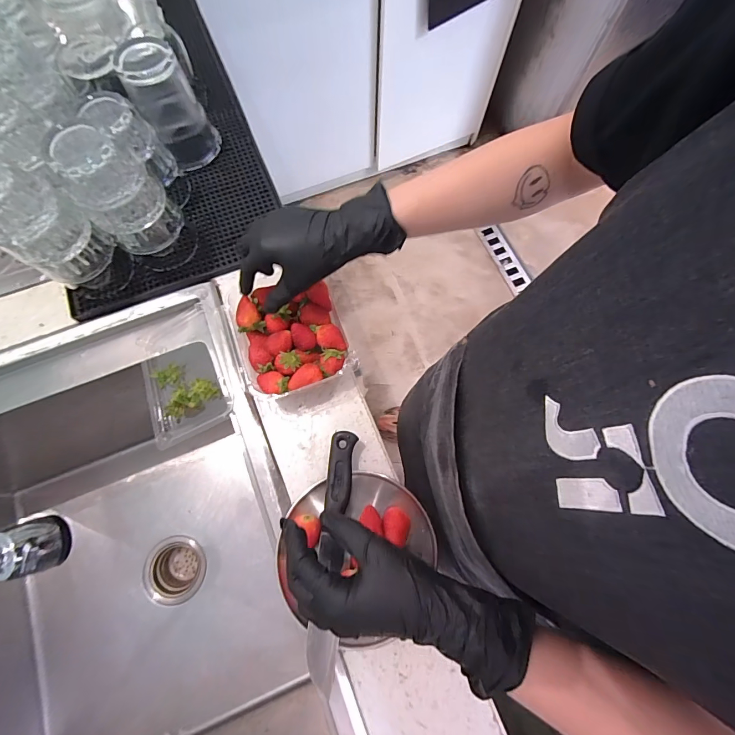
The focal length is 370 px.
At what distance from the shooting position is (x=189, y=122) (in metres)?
0.536

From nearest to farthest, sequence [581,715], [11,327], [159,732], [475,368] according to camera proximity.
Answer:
[581,715]
[475,368]
[11,327]
[159,732]

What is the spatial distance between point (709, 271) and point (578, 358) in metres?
0.079

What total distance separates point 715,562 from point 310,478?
341 mm

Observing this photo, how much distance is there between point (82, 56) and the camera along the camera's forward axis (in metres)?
0.488

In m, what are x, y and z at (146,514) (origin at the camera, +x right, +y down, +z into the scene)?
(-0.401, 0.265, 0.678)

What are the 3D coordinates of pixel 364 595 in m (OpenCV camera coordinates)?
(-0.002, 0.158, 0.260)

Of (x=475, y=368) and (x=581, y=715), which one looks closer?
(x=581, y=715)

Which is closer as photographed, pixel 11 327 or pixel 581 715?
pixel 581 715

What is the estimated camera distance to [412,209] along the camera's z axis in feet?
1.124

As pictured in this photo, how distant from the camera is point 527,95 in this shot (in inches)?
49.03

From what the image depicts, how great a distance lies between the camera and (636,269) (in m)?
0.193

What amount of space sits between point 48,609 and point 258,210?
73.3cm

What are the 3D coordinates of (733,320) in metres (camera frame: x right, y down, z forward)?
(0.142, -0.018, 0.145)

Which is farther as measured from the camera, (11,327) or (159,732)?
(159,732)

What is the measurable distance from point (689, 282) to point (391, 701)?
1.387 ft

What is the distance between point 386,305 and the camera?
4.320 ft

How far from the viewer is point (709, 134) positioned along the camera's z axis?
162 mm

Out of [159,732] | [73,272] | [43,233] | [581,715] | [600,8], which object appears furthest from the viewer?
[600,8]

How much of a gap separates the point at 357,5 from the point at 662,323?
3.987 ft

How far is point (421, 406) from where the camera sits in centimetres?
52.8

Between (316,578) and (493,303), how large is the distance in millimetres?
1196

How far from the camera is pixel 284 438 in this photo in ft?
1.435
